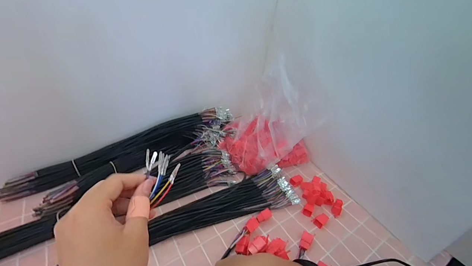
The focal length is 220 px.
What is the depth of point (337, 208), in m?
0.471
